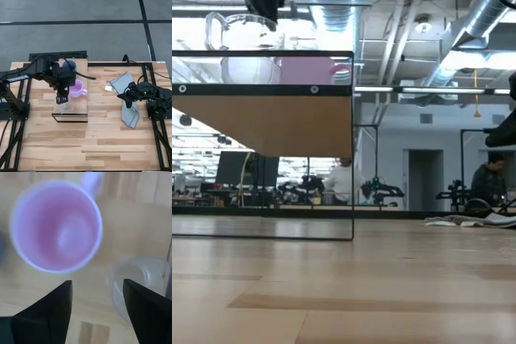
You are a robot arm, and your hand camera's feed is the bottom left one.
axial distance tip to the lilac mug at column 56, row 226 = 13 centimeters.
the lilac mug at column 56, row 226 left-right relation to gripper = Left.
